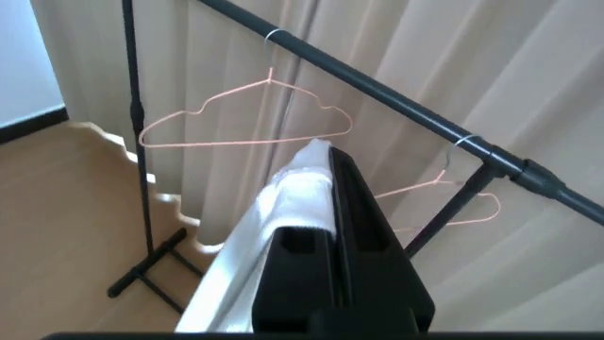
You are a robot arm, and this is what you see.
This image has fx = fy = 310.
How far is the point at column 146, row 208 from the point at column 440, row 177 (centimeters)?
97 centimeters
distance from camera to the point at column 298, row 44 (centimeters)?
45 centimeters
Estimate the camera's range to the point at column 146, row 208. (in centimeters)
110 centimeters
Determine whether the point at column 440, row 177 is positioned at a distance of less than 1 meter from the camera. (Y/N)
Y
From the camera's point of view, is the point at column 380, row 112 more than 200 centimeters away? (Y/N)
N
